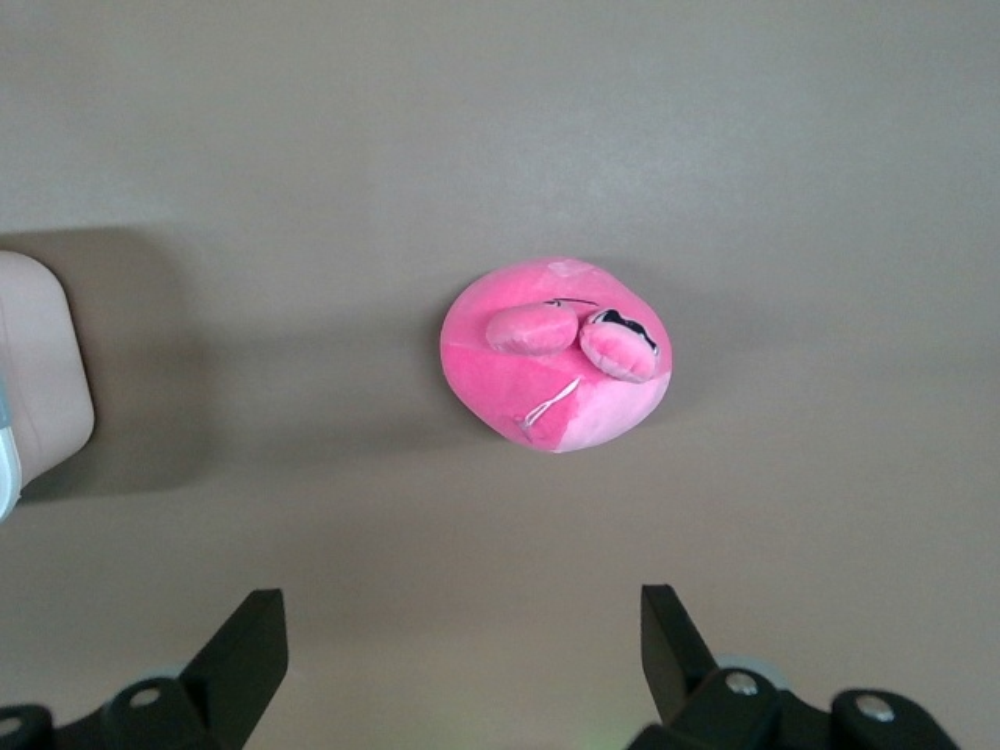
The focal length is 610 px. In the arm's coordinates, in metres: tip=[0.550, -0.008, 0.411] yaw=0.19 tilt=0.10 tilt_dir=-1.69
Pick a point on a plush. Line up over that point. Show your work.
Plush: at (557, 355)
Spot straight below the gripper: (496, 377)
Gap right in the image ≈ 0.042 m
Gap up in the image ≈ 0.019 m
Image right, in the arm's axes = (cos(yaw), sin(yaw)) = (cos(0.19), sin(0.19)) = (0.982, 0.189)
Image up, in the arm's axes = (-sin(yaw), cos(yaw)) = (-0.189, 0.982)
Move = gap right · image right + gap up · image up = 0.042 · (0.982, 0.189) + 0.019 · (-0.189, 0.982) = (0.038, 0.027) m
New position = tip + move = (0.550, -0.008) + (0.038, 0.027) = (0.588, 0.019) m
Length of the move = √(0.038² + 0.027²) = 0.047 m
Lined up before moving (within 0.02 m)? 0.047 ≥ 0.02, so no
